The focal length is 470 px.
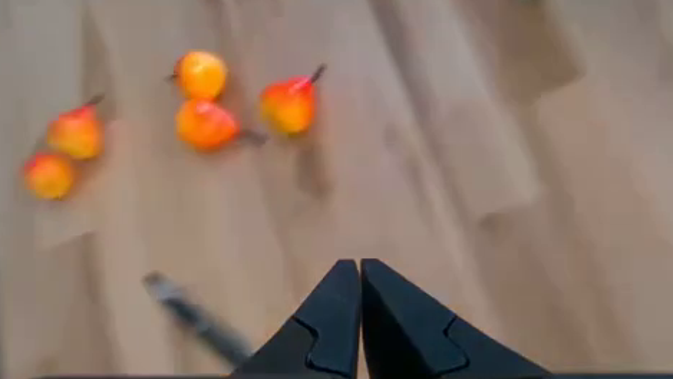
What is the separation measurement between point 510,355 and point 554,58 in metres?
0.223

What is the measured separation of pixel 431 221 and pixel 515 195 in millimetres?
44

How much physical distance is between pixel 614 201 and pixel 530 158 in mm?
43

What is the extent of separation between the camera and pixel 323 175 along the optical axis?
10.48 inches

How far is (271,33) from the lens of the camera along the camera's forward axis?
0.967 feet

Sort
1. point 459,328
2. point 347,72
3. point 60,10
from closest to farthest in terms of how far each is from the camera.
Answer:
1. point 459,328
2. point 347,72
3. point 60,10

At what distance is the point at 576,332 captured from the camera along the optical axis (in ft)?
0.716

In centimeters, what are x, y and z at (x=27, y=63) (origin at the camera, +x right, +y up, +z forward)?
(-23.9, 9.7, 34.9)

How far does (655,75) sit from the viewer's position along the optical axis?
0.231m

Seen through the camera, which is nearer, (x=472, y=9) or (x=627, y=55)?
(x=627, y=55)

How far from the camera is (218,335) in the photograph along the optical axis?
26.3 centimetres

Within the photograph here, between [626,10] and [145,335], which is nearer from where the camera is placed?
[626,10]

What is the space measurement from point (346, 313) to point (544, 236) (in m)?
0.184

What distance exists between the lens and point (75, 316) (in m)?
0.293

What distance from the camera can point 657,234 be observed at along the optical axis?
0.217 metres

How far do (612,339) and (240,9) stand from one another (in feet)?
0.924

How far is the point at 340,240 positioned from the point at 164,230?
0.115 m

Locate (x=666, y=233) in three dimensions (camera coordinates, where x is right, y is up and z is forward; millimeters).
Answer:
(152, -20, 217)

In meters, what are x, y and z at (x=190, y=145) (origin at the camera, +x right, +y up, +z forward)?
(-0.094, 0.028, 0.294)

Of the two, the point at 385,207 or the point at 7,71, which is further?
the point at 7,71

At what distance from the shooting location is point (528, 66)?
24.8cm

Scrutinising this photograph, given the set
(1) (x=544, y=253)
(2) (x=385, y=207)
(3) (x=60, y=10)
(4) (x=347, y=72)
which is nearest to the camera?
(1) (x=544, y=253)

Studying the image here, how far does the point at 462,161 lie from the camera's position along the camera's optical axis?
0.812 feet
